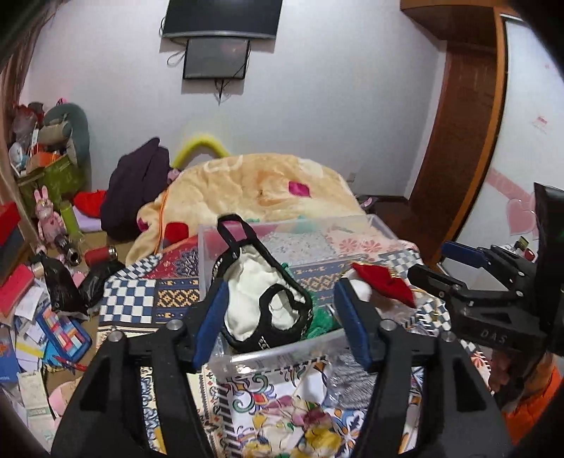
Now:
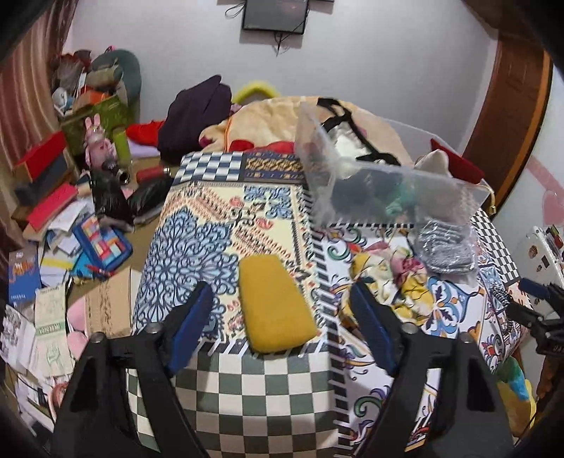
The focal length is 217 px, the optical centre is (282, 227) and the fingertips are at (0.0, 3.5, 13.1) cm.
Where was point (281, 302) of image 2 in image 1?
out of view
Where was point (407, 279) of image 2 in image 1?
[308, 430]
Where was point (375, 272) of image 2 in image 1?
[273, 430]
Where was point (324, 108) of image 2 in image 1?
[222, 234]
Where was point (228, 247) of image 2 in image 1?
[150, 402]
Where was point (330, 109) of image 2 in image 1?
[227, 235]
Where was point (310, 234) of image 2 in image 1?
[216, 389]
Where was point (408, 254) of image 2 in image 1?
[311, 407]
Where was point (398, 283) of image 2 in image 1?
[302, 430]
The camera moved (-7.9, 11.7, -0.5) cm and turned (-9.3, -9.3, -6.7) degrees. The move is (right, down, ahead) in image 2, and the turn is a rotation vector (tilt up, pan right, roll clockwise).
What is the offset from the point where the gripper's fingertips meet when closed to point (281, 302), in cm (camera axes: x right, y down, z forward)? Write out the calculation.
Same point in image 1: out of view, so can't triangulate
Estimated depth ≈ 12.2 cm
Right of the camera ≈ 0.0 cm
Down from the camera ≈ 4.4 cm
Offset = (right, down, depth) − fingertips = (0.0, 4.4, 12.2) − (0.0, 3.5, 13.1) = (0.0, 0.9, -0.9) cm
Would the fingertips close on that exact spot? yes
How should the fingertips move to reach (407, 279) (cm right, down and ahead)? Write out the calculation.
Same point in image 1: (308, 430)
Lens distortion: too large to triangulate
Estimated depth ≈ 15.5 cm
Right of the camera ≈ 10.4 cm
Down from the camera ≈ 4.3 cm
Offset = (right, down, depth) − fingertips = (10.4, 4.3, 15.5) − (0.0, 3.5, 13.1) = (10.4, 0.8, 2.4) cm
Would the fingertips close on that exact spot? no
